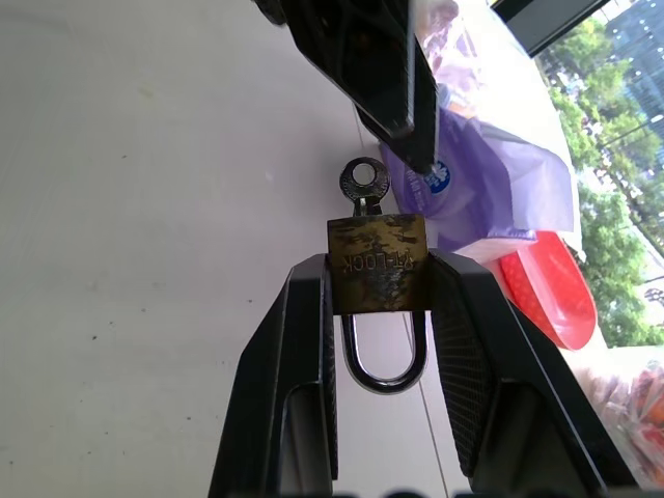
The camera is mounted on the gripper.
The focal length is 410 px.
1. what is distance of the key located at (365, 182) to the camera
Along the camera's viewing axis, the key located at (365, 182) is 106 mm out.
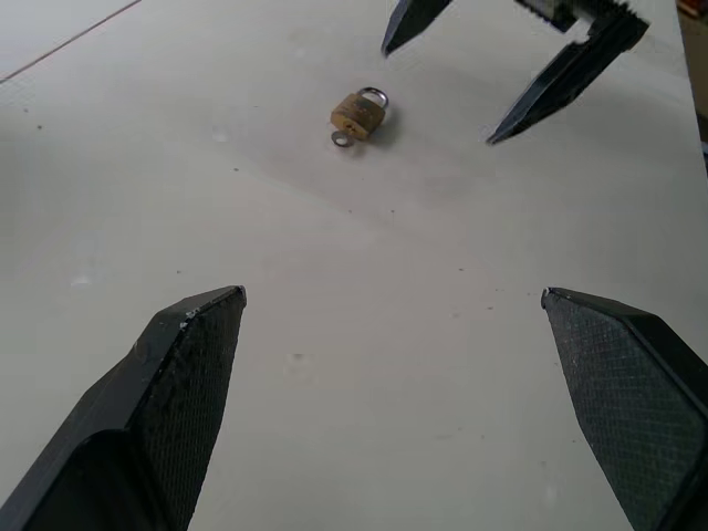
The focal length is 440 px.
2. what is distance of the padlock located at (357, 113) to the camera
Along the camera's viewing axis, the padlock located at (357, 113) is 229 mm out.
